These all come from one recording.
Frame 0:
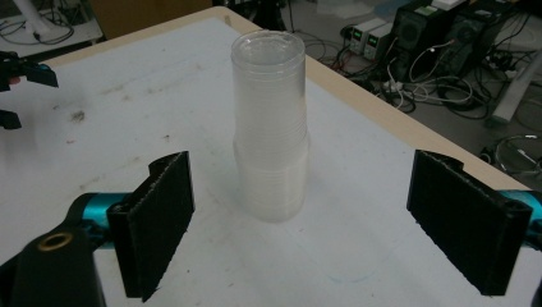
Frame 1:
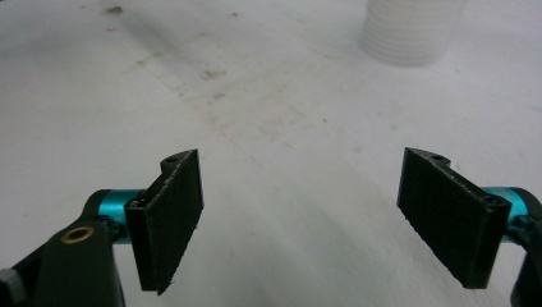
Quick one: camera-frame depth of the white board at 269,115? 193 mm
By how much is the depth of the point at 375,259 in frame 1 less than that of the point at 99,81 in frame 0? 353 mm
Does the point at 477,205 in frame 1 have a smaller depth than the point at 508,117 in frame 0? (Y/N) Y
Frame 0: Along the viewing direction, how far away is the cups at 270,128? 202 mm
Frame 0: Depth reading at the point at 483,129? 1283 mm
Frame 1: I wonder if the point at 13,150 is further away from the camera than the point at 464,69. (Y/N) N
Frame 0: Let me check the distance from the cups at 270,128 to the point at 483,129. 1474 mm
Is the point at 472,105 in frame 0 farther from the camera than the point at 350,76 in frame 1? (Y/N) Y
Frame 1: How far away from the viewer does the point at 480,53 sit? 229 mm
